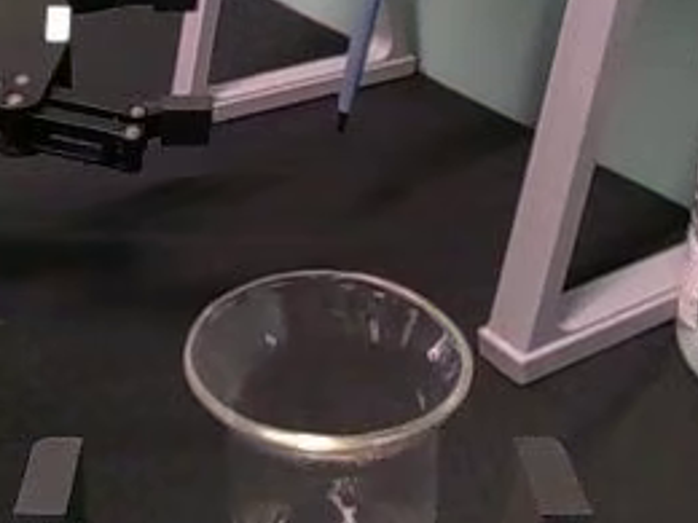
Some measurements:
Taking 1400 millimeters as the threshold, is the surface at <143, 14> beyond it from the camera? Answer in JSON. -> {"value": false}
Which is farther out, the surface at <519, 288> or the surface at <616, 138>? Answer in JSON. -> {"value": "surface at <616, 138>"}
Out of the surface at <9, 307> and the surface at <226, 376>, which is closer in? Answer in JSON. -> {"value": "surface at <226, 376>"}
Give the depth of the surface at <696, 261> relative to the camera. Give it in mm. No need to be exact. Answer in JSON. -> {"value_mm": 389}
